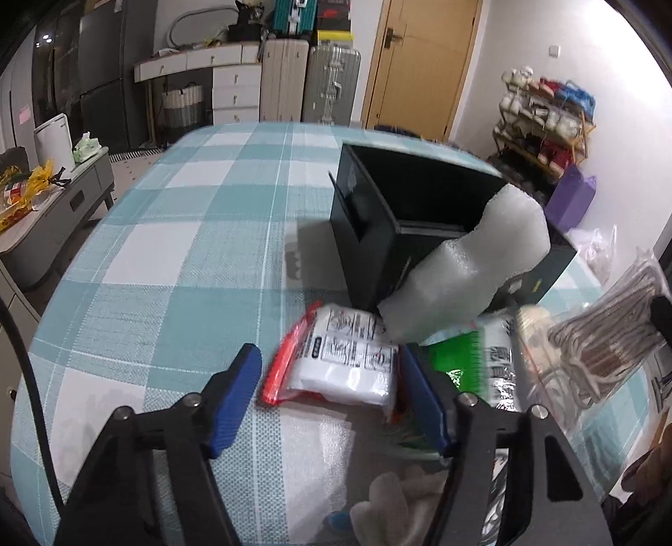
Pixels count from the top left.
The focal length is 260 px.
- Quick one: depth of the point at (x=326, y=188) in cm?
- 27.9cm
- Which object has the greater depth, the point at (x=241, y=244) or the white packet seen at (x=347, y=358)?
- The point at (x=241, y=244)
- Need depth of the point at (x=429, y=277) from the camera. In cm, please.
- 11.0cm
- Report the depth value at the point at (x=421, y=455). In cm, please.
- 10.5cm
